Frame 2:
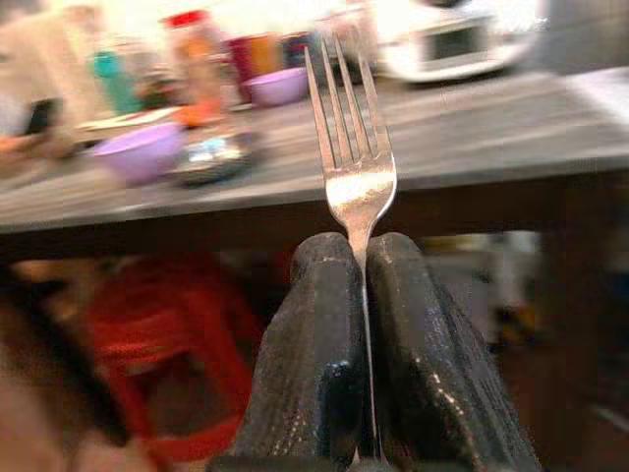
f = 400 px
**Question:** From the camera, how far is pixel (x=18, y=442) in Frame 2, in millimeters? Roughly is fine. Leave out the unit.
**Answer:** 957

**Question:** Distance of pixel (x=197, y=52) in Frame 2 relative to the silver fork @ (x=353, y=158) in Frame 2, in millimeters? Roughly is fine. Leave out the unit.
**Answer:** 1031

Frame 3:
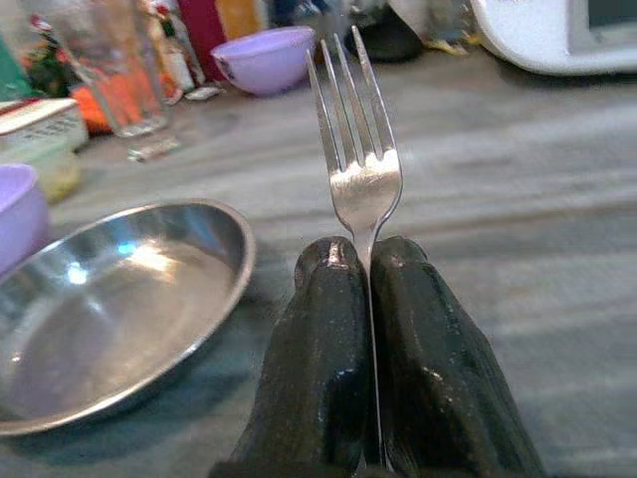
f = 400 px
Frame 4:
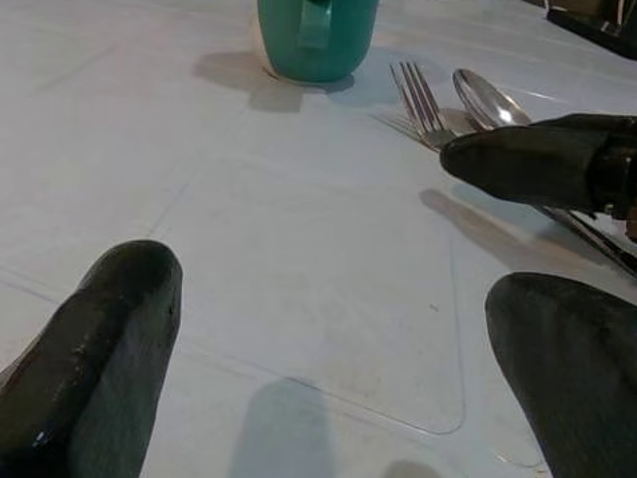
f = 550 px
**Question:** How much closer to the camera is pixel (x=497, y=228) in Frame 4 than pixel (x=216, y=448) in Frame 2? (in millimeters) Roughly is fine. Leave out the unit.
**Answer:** 725

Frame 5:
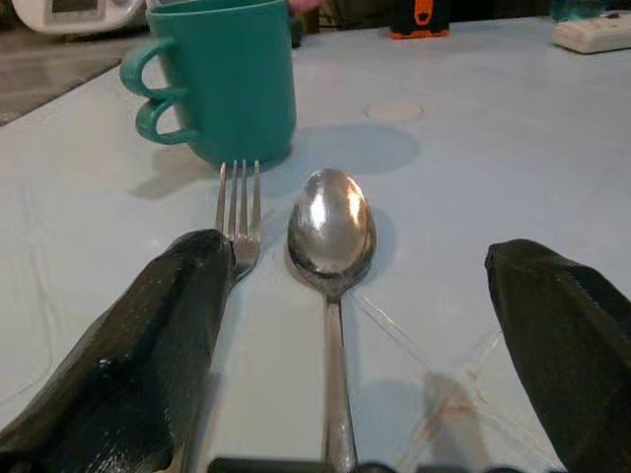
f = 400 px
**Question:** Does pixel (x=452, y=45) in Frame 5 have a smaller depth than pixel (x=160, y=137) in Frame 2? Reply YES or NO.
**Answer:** YES

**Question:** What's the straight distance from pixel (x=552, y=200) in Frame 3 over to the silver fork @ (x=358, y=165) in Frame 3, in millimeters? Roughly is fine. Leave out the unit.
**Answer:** 147

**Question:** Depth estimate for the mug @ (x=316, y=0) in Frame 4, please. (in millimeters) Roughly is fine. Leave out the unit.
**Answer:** 282

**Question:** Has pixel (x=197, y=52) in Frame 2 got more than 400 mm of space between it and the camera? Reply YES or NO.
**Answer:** YES

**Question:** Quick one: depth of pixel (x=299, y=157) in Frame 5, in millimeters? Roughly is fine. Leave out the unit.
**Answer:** 263

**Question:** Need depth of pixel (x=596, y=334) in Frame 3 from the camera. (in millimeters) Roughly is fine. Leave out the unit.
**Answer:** 145

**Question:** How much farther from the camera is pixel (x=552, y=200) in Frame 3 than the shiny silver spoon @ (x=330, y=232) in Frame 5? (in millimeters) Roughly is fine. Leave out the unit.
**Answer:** 49

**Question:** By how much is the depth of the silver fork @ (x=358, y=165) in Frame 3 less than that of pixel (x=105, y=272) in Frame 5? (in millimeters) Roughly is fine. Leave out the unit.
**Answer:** 61

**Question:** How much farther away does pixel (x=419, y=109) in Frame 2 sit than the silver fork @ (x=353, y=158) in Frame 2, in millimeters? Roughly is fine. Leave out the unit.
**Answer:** 502

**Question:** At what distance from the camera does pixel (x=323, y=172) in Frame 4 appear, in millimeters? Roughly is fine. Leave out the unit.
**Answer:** 247

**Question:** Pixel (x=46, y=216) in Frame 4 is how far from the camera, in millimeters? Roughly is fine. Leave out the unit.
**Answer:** 192

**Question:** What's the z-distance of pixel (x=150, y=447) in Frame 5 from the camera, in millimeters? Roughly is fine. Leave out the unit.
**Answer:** 64

